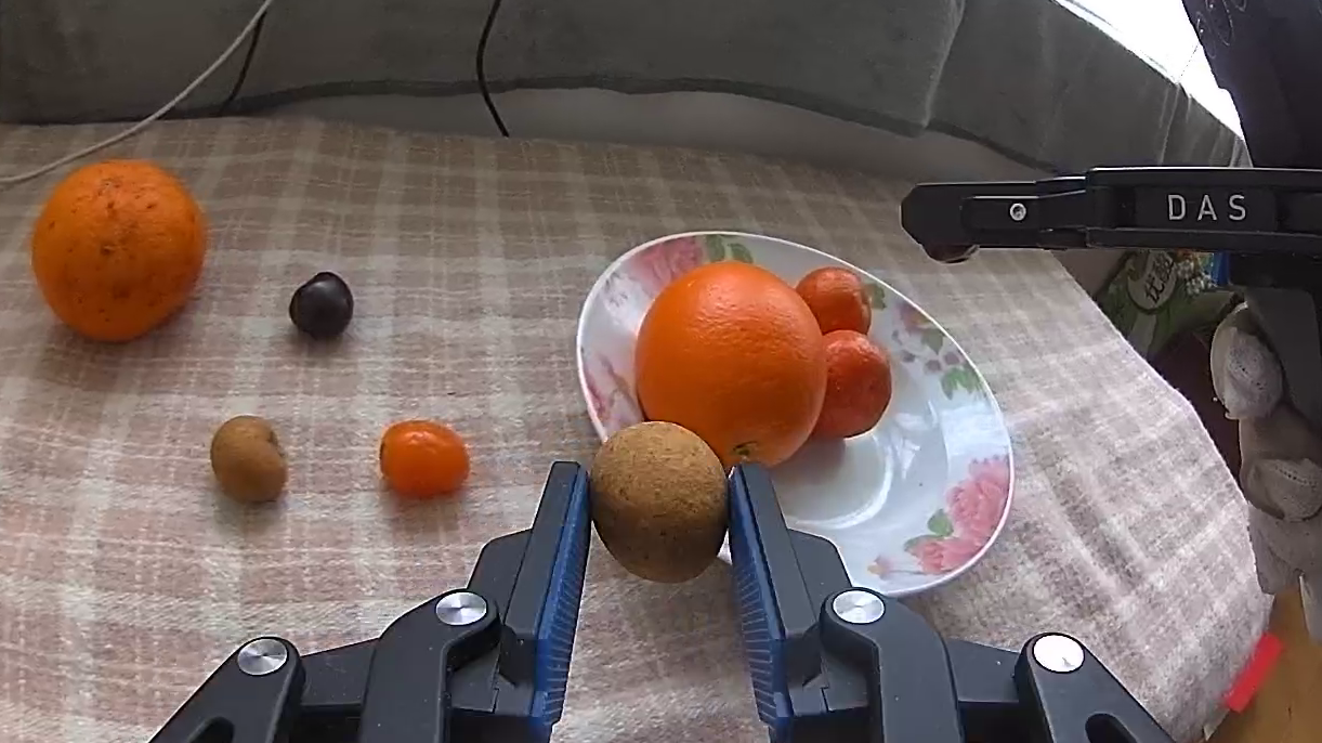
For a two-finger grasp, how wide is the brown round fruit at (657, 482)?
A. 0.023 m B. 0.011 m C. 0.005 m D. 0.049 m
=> A
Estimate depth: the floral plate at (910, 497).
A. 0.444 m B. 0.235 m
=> B
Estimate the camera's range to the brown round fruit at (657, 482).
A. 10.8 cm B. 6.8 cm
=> A
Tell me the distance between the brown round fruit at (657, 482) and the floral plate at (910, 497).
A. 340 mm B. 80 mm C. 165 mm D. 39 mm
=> C
